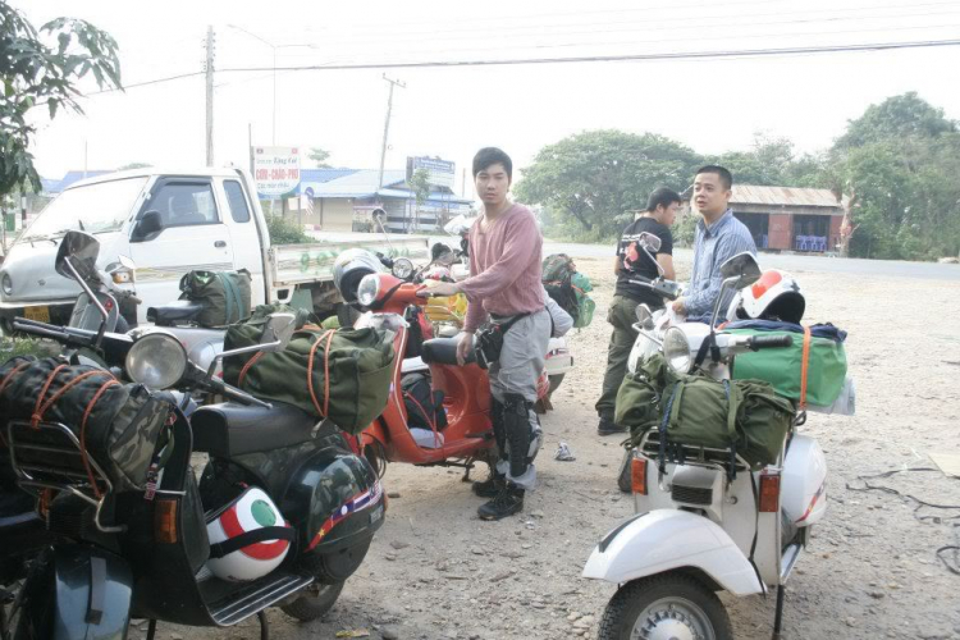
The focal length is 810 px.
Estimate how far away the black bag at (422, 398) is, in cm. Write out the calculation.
Opposite edges: (425, 374), (425, 429)
Actual size ≈ 29.7 cm
Size in pixels = 429 - 374 = 55 px
Depth = focal length × actual size / size in pixels = 810 × 29.7 / 55 = 437.4 cm
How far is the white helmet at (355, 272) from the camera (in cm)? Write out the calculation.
Opposite edges: (375, 254), (340, 294)
Actual size ≈ 30.5 cm
Size in pixels = √((375 - 340)² + (294 - 254)²) = 53 px
Depth = focal length × actual size / size in pixels = 810 × 30.5 / 53 = 466.1 cm
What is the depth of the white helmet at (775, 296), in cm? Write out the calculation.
Opposite edges: (736, 303), (805, 303)
Actual size ≈ 27.0 cm
Size in pixels = 805 - 736 = 69 px
Depth = focal length × actual size / size in pixels = 810 × 27.0 / 69 = 317.0 cm
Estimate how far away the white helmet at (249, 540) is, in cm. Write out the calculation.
Opposite edges: (249, 487), (249, 581)
Actual size ≈ 28.0 cm
Size in pixels = 581 - 487 = 94 px
Depth = focal length × actual size / size in pixels = 810 × 28.0 / 94 = 241.3 cm
